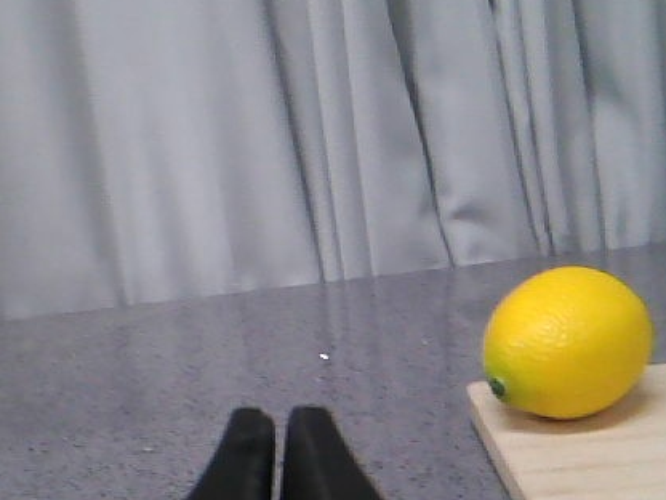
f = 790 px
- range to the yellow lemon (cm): 35.3
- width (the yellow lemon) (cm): 7.6
